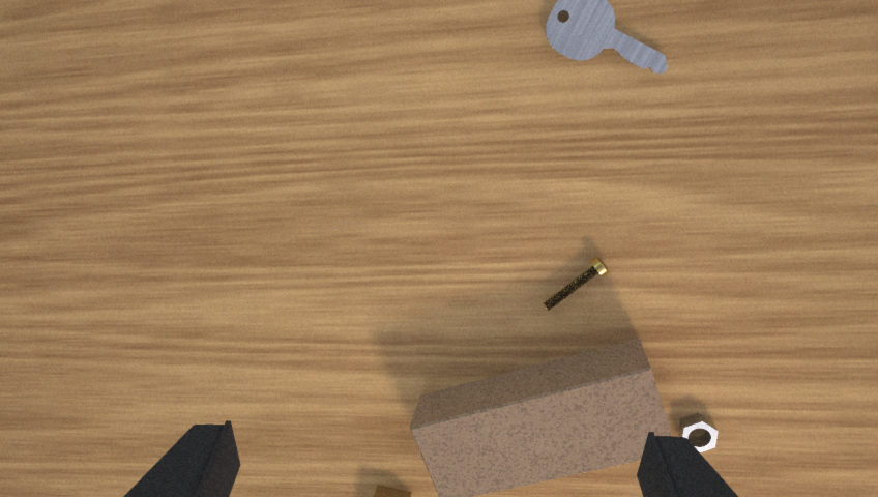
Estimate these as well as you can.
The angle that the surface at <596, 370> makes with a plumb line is 0°.
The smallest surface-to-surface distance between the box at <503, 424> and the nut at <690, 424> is 0.7 centimetres.
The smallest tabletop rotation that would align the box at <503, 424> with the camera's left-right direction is 21°.
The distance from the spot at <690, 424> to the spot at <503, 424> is 7.6 centimetres.
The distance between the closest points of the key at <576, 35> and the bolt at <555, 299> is 6.8 centimetres.
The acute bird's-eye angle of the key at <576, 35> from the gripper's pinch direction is 25°.
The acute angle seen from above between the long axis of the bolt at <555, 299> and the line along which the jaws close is 44°.
